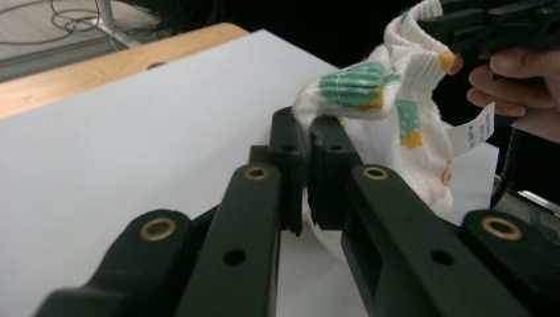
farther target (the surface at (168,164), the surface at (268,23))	The surface at (268,23)
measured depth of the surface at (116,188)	28.0 centimetres
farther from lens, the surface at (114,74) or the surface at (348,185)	The surface at (114,74)
